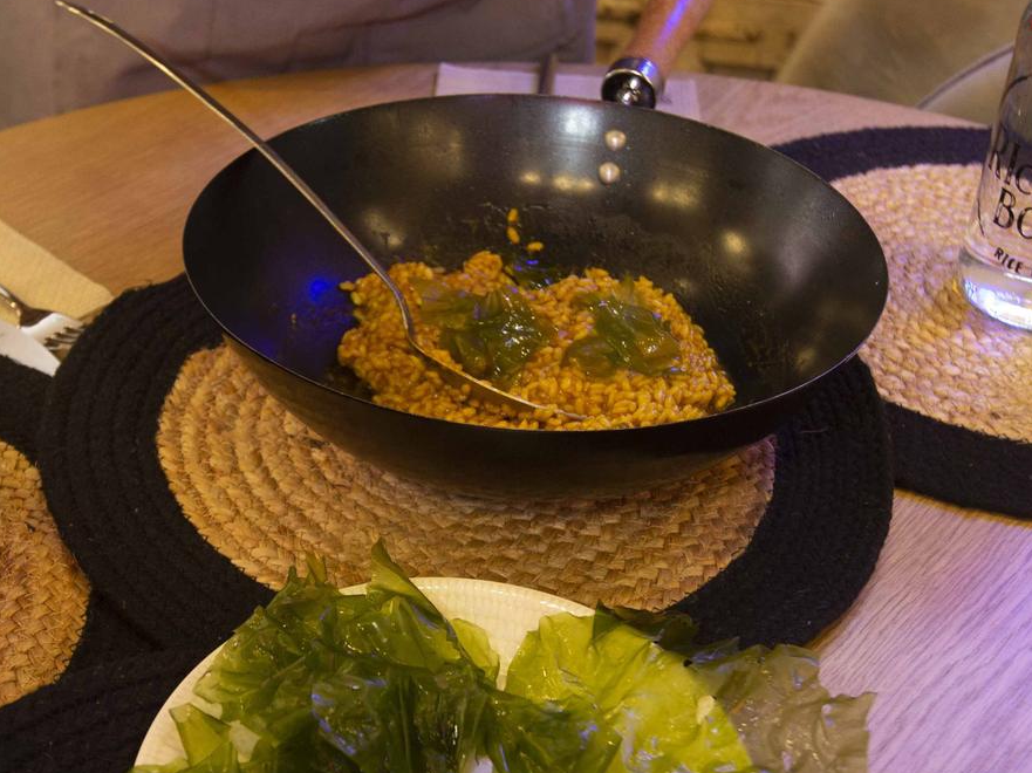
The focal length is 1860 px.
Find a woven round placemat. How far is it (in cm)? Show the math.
Location: (293, 496)
Edges: (40, 460), (883, 538)
Apparent size = sqrt((883 - 40)^2 + (538 - 460)^2) = 847 px
Actual size: about 35.3 cm
Depth = focal length * actual size / apparent size = 1860 * 35.3 / 847 = 77.5 cm
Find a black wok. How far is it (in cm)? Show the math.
Location: (581, 212)
Edges: (188, 261), (876, 247)
Apparent size = sqrt((876 - 188)^2 + (261 - 247)^2) = 688 px
Actual size: about 31.7 cm
Depth = focal length * actual size / apparent size = 1860 * 31.7 / 688 = 85.7 cm
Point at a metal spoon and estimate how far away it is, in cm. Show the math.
Location: (333, 219)
Edges: (56, 4), (576, 421)
Apparent size = sqrt((576 - 56)^2 + (421 - 4)^2) = 667 px
Actual size: about 27.8 cm
Depth = focal length * actual size / apparent size = 1860 * 27.8 / 667 = 77.5 cm
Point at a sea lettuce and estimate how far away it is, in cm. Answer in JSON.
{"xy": [565, 751], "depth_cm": 60.6}
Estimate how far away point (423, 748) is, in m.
0.607
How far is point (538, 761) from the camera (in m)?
0.609
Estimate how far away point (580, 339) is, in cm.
81.5
